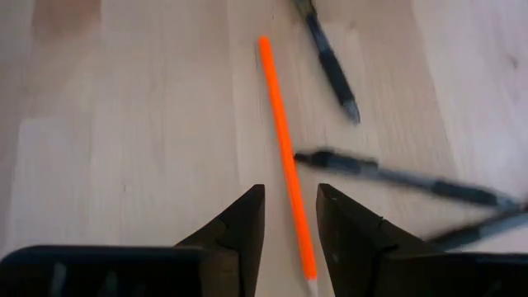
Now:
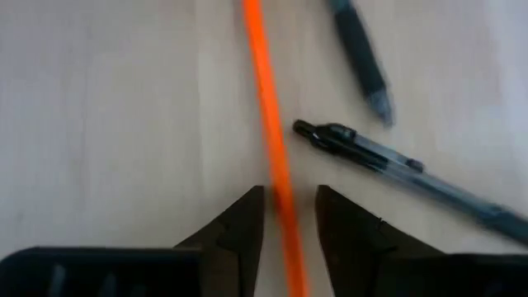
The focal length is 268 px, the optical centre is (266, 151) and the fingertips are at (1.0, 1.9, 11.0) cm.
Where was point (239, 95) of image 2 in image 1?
[261, 111]
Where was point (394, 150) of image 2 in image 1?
[362, 153]
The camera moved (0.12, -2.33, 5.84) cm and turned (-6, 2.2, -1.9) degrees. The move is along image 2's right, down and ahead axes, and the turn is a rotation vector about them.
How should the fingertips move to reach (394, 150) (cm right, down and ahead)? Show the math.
In image 1: (362, 153)
Lens distortion: small
Without the rotation = (362, 153) rotated by (6, -2.2, 1.9) degrees = (351, 128)
Shift in x = 351 - 394 = -43 px
Pixels from centre = 351 - 266 = 85 px
Depth = (focal length × move right - pixels from centre × move ahead) / shift = (268 × 0.12 - 85 × 5.84) / (-43) = (32.16 - 496.4) / (-43) = -464.24 / (-43) = 10.8 cm
Right of the camera = (x - centre x) × depth / focal length = (394 - 266) × 10.8 / 268 = 5.2 cm
Down from the camera = (y - centre y) × depth / focal length = (150 - 151) × 10.8 / 268 = 0.0 cm
Offset = (right, down, depth) - fingertips = (5.2, 0.0, 10.8) - (1.0, 1.9, 11.0) = (4.2, -1.9, -0.2) cm
Would closing now pinch that exact spot? no
